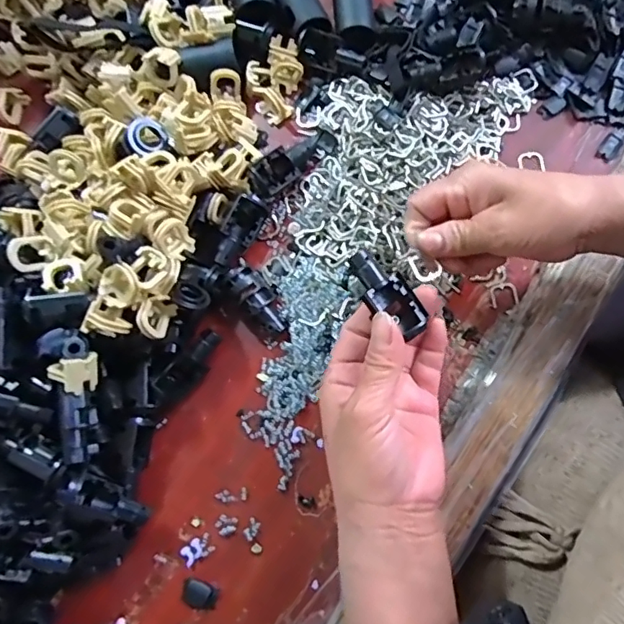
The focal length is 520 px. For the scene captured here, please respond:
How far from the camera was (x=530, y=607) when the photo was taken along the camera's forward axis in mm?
282

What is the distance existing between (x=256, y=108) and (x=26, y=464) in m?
0.28

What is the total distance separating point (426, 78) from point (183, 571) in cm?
37.3

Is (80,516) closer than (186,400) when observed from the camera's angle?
Yes

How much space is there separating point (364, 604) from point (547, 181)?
0.743ft

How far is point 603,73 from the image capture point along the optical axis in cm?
36.3

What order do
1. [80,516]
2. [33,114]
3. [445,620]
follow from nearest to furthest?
[445,620] < [80,516] < [33,114]

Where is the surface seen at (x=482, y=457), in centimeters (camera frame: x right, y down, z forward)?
(11.2, 9.3, 32.7)

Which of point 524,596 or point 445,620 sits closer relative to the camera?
point 445,620

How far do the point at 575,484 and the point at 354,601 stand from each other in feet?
0.46

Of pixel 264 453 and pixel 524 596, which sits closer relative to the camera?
pixel 524 596

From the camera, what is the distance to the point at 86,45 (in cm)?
40.8

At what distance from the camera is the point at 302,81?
1.341 feet

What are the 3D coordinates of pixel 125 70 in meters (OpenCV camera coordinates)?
(-0.132, -0.177, 0.402)

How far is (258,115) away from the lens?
1.348 ft

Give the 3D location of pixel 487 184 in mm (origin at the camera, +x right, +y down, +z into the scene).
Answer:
(96, -69, 269)

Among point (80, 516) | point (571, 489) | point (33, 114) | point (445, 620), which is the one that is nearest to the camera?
point (445, 620)

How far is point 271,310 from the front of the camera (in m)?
0.37

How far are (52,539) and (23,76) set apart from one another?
0.34 m

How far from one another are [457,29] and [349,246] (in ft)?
0.59

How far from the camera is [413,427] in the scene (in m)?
0.28

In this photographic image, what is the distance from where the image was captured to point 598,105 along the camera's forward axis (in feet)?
1.20

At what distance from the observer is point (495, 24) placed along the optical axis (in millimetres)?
366
